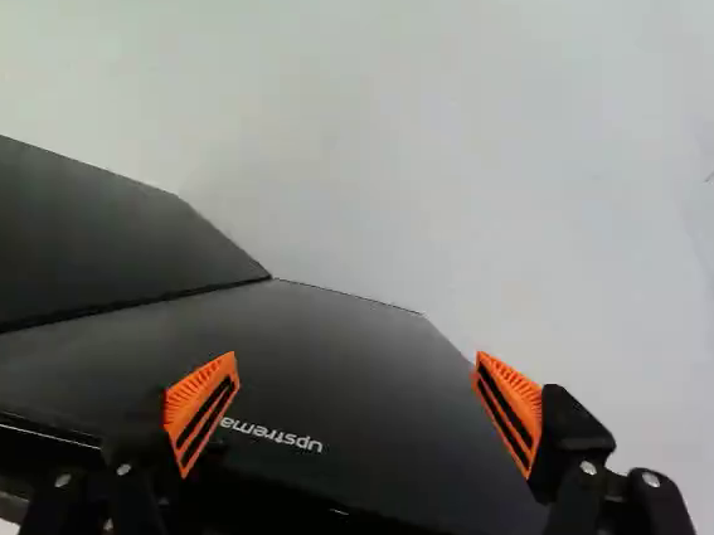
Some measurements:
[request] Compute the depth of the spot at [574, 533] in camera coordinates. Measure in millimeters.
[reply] Roughly 79 millimeters
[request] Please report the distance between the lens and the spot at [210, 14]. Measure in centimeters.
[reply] Roughly 92.5 centimeters
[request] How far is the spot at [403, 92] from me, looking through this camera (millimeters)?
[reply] Roughly 909 millimeters
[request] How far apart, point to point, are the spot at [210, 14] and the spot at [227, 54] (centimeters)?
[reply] Roughly 12.6 centimeters
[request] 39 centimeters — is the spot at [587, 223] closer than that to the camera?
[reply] No
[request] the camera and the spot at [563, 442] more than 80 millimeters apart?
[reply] Yes
